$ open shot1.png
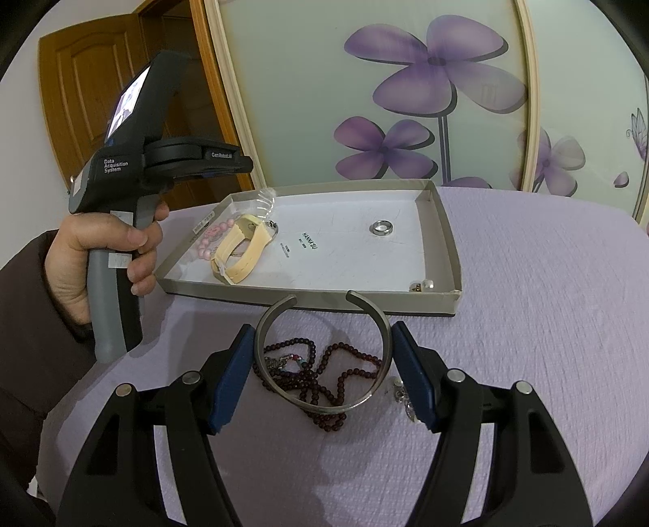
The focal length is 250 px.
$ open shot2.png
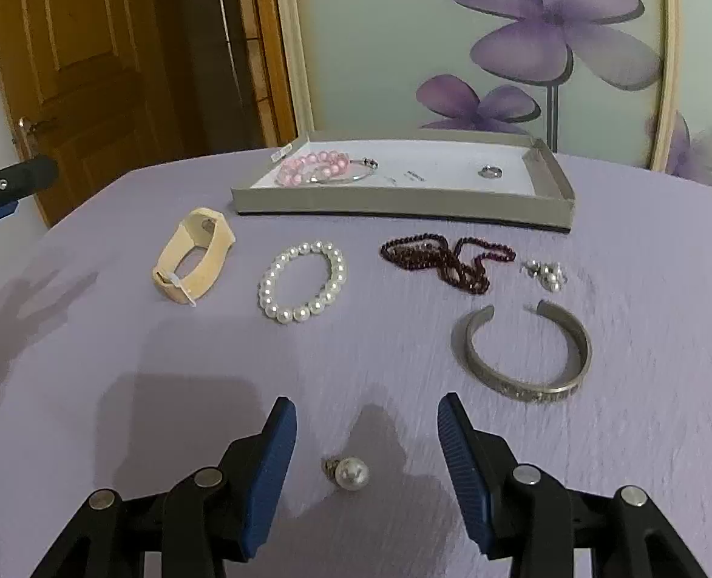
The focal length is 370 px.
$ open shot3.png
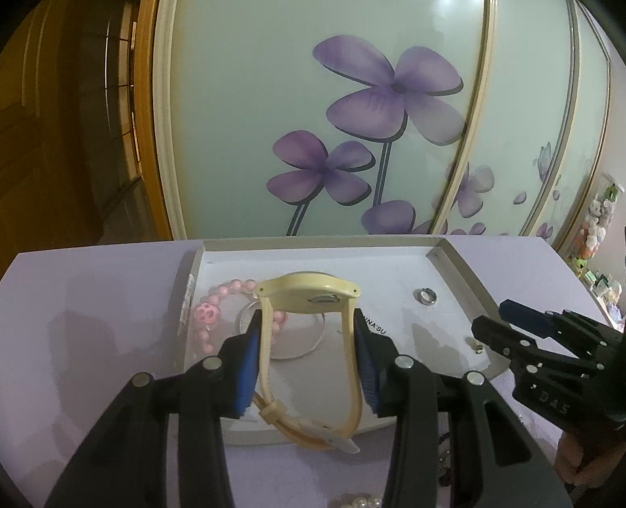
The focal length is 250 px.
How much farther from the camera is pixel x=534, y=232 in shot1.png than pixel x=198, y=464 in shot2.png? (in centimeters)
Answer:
6.8 cm.
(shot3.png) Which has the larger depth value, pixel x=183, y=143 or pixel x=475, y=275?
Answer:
Pixel x=183, y=143.
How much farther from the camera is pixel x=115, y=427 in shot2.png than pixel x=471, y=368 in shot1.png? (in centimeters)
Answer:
3.1 cm.
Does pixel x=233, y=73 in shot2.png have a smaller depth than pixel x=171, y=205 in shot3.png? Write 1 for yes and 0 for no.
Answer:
0
